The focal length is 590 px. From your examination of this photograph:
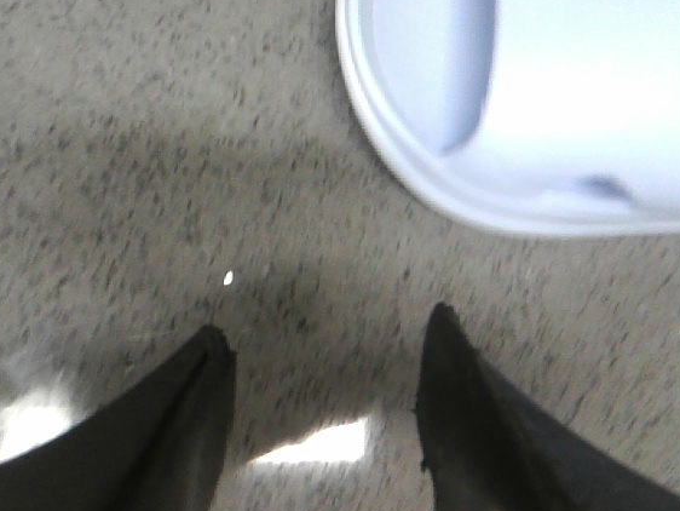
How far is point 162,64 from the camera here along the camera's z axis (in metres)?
0.204

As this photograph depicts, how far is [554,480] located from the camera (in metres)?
0.073

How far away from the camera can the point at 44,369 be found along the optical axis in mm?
186

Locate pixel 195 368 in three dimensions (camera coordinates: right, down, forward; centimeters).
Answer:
(-2.4, 1.9, 9.8)

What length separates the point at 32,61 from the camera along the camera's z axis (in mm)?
196

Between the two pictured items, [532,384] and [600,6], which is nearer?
[600,6]

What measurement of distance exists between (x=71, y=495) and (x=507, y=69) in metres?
0.169

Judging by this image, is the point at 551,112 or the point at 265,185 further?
the point at 265,185

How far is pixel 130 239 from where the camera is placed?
195 millimetres

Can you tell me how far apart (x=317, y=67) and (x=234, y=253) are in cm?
7.5

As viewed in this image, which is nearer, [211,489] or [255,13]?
[211,489]

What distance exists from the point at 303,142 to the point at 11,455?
13.5 centimetres

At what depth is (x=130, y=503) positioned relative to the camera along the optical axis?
0.068 meters

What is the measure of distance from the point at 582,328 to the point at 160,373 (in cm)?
17.6

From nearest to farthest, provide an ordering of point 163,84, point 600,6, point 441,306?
point 441,306, point 600,6, point 163,84

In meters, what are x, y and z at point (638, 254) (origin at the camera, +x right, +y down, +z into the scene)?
(0.116, 0.000, 0.232)

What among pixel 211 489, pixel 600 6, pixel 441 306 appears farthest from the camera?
pixel 600 6

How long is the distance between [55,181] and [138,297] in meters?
0.046

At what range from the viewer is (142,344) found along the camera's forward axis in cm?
19.2

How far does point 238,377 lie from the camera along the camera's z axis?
197 mm

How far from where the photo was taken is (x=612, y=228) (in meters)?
0.217

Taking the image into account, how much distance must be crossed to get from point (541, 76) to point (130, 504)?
6.62 inches

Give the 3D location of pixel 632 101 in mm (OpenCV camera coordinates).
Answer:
(89, -47, 182)
